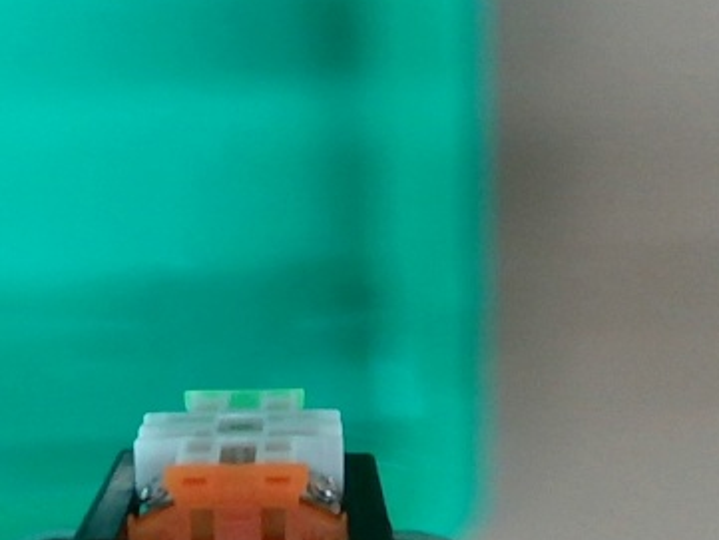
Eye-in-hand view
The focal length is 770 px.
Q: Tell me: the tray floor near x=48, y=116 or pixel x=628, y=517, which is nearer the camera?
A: tray floor near x=48, y=116
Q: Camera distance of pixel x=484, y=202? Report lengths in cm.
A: 24.2
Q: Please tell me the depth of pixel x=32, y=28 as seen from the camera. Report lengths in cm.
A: 21.0
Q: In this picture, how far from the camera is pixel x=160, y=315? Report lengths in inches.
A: 10.2
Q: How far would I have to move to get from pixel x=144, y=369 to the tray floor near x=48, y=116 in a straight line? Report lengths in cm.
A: 9.5
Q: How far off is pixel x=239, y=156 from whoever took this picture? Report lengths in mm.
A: 232
